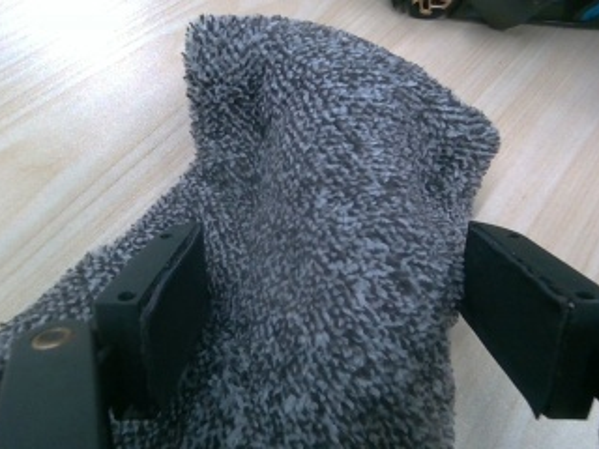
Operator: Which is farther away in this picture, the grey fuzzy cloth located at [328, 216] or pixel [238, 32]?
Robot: pixel [238, 32]
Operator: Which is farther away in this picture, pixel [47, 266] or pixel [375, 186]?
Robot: pixel [47, 266]
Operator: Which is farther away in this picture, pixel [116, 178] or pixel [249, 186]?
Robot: pixel [116, 178]
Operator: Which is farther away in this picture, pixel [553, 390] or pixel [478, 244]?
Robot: pixel [478, 244]
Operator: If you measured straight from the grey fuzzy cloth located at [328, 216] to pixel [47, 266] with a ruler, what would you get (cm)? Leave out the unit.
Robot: 9.3
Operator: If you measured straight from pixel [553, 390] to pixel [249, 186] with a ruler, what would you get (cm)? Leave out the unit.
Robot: 7.6
